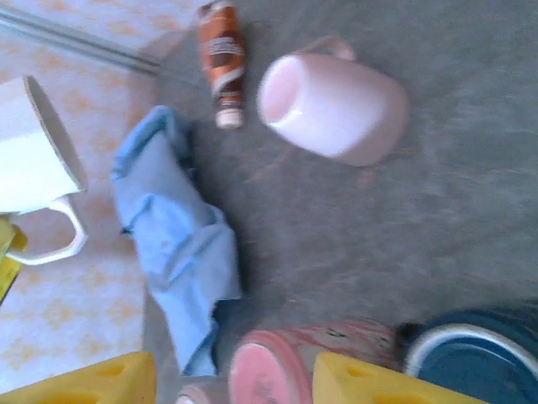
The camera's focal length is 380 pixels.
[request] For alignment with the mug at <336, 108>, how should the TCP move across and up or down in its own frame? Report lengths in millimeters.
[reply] It's 74 millimeters to the right and 31 millimeters up.
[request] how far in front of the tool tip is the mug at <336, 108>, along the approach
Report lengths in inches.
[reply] 8.5 inches ahead.
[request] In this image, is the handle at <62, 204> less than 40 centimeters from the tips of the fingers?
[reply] Yes
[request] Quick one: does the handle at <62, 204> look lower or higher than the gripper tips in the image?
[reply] In the image, the handle at <62, 204> appears higher than the gripper tips.
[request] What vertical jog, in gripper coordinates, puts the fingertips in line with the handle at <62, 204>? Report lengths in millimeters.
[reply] Go 21 millimeters down.
